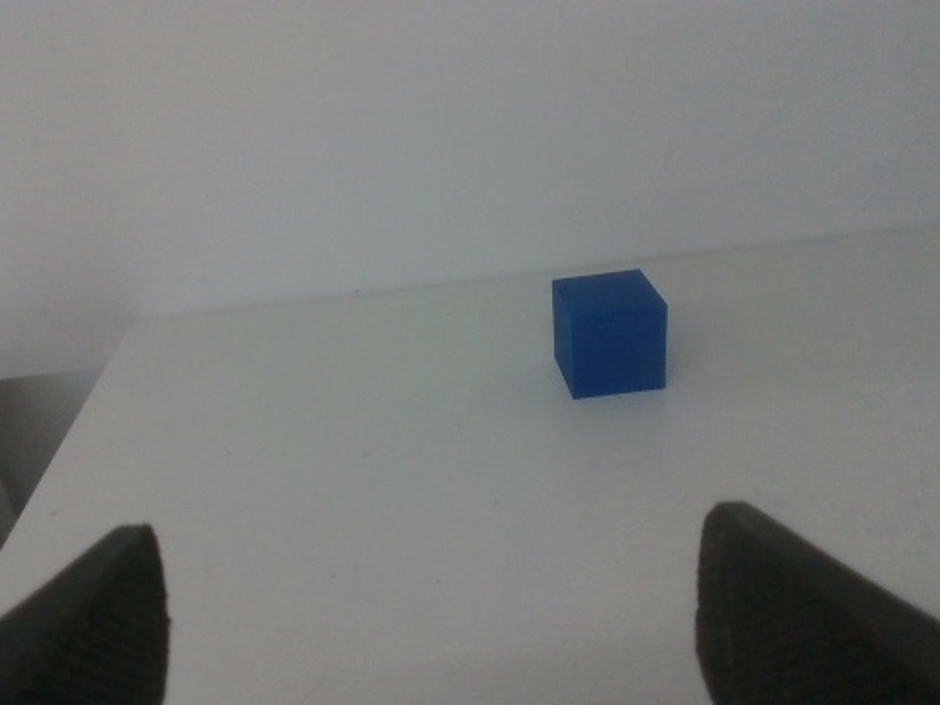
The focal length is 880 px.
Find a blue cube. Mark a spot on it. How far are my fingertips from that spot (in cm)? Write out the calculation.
Where the fingertips would meet: at (446, 570), depth ≈ 11.9 cm
Blue cube: at (608, 304), depth ≈ 47.1 cm
Forward = object depth − fingertip depth = 47.1 − 11.9 = 35.2 cm
Right of the fingertips ≈ 9.7 cm
Down from the fingertips ≈ -5.7 cm
Straight-line distance = √(forward² + right² + down²) = √(35.2² + 9.7² + (-5.7)²) = 37.0 cm
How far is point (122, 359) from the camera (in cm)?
62.3
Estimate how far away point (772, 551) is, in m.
0.10
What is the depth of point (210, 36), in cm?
57.4
